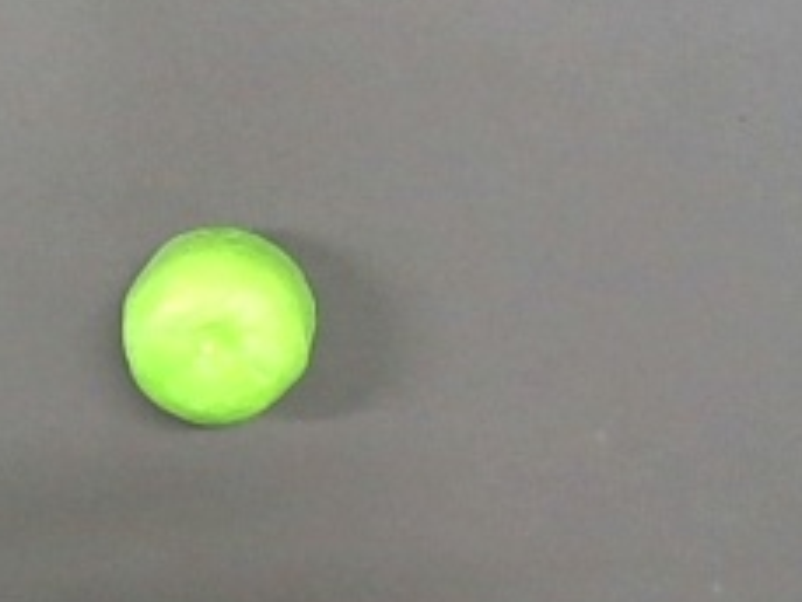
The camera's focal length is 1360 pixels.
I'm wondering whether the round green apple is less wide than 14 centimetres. Yes.
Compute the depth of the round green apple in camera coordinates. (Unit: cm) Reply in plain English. The camera sees the round green apple at a depth of 51.3 centimetres.
